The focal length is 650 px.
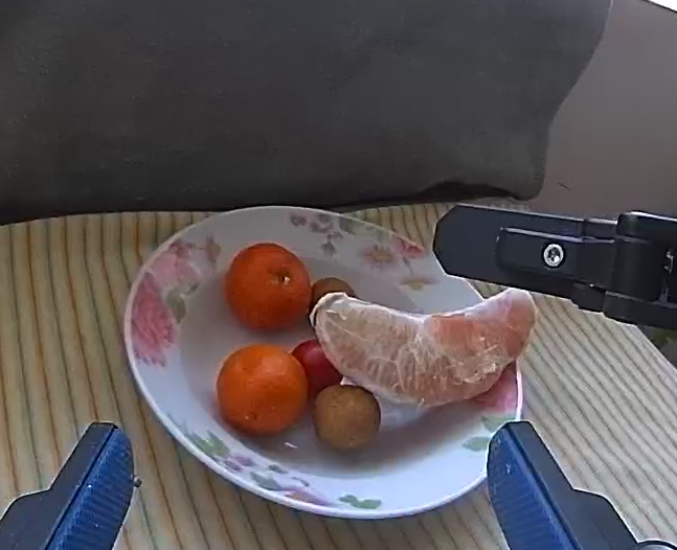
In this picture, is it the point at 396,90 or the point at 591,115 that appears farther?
the point at 591,115

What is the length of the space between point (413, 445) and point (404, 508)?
0.050 metres

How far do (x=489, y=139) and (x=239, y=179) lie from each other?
0.167m

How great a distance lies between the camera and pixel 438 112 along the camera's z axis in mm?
377

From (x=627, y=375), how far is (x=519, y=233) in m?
0.249

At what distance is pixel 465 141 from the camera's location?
15.64 inches

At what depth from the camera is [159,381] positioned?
238mm

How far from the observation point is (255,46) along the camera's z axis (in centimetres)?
30.2

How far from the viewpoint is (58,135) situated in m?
0.285

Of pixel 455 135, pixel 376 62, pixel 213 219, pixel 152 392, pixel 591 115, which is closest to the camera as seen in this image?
pixel 152 392

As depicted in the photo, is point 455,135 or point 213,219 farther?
point 455,135

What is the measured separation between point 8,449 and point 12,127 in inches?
5.81

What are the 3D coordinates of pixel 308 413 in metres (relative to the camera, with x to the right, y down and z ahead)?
(-0.013, 0.059, 0.270)

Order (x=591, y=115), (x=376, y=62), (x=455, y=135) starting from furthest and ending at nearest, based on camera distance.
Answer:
(x=591, y=115) → (x=455, y=135) → (x=376, y=62)

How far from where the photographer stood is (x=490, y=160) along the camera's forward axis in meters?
0.416

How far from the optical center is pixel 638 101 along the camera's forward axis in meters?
0.502

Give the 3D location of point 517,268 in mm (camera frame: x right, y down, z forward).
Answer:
(43, -2, 152)

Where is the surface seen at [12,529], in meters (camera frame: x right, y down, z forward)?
(-0.047, 0.038, 0.080)

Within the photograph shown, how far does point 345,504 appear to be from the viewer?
217 mm

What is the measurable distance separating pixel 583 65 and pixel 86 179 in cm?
32.6

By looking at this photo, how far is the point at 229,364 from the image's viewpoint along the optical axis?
0.253 meters

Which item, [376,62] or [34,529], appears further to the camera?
[376,62]
